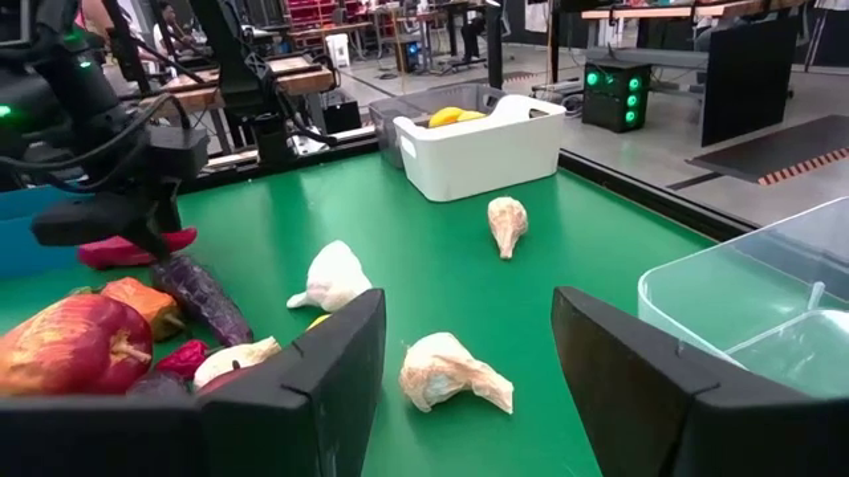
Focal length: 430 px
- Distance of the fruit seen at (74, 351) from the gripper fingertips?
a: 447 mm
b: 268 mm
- b
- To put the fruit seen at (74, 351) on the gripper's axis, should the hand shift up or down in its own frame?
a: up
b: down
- b
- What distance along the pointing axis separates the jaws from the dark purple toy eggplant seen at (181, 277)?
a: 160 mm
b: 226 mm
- b
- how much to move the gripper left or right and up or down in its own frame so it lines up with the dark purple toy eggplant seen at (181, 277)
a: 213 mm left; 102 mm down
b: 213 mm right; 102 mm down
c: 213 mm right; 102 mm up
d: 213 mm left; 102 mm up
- a
